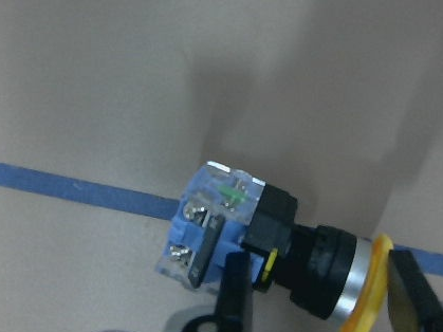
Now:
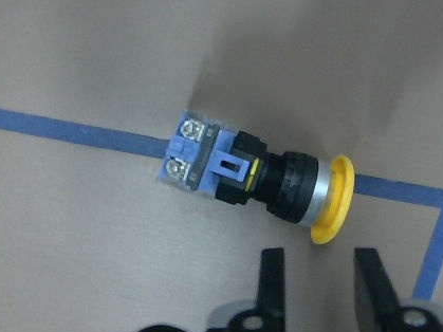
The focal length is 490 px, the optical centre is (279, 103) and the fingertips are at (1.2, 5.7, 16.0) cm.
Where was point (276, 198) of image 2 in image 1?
[300, 282]
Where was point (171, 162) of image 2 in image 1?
[173, 246]
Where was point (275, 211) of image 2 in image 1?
[300, 302]
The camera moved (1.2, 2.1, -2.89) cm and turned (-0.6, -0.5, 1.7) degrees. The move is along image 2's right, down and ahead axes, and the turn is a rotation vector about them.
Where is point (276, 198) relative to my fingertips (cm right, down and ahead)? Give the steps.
In image 1: (300, 282)
Lens distortion: small
With the camera's turn undone = (300, 282) rotated by (0.6, 0.5, -1.7) degrees = (309, 276)
Disparity in y = 276 - 198 = 78 px
Pixels from centre = 276 - 103 = 173 px
Depth = (focal length * move down - pixels from centre * move ahead) / disparity = (490 * 2.1 - 173 * (-2.89)) / 78 = (1029 - (-499.97)) / 78 = 1528.97 / 78 = 19.6 cm
Right of the camera = (x - centre x) * depth / focal length = (276 - 279) * 19.6 / 490 = -0.1 cm
Down from the camera = (y - centre y) * depth / focal length = (198 - 103) * 19.6 / 490 = 3.8 cm
Offset = (right, down, depth) - fingertips = (-0.1, 3.8, 19.6) - (1.2, 5.7, 16.0) = (-1.3, -1.9, 3.6) cm
Would closing now pinch that exact spot? no
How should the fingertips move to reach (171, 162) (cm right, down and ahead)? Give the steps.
In image 1: (173, 246)
Lens distortion: small
With the camera's turn undone = (173, 246) rotated by (0.6, 0.5, -1.7) degrees = (182, 243)
Disparity in y = 243 - 162 = 81 px
Pixels from centre = 243 - 103 = 140 px
Depth = (focal length * move down - pixels from centre * move ahead) / disparity = (490 * 2.1 - 140 * (-2.89)) / 81 = (1029 - (-404.6)) / 81 = 1433.6 / 81 = 17.7 cm
Right of the camera = (x - centre x) * depth / focal length = (171 - 279) * 17.7 / 490 = -3.9 cm
Down from the camera = (y - centre y) * depth / focal length = (162 - 103) * 17.7 / 490 = 2.1 cm
Offset = (right, down, depth) - fingertips = (-3.9, 2.1, 17.7) - (1.2, 5.7, 16.0) = (-5.1, -3.6, 1.7) cm
Would closing now pinch that exact spot? no
